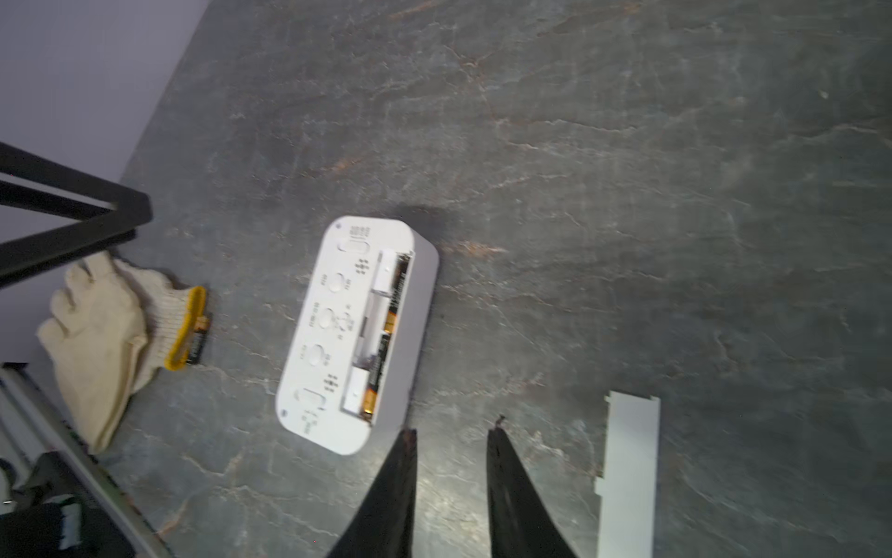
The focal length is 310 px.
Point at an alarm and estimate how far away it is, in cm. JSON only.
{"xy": [357, 333], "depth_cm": 19.6}
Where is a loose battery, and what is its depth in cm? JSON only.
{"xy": [199, 343], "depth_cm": 30.9}
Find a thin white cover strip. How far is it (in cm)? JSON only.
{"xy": [630, 473], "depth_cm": 16.8}
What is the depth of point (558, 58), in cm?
25.2
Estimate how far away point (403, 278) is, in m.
0.201
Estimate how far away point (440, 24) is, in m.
0.309
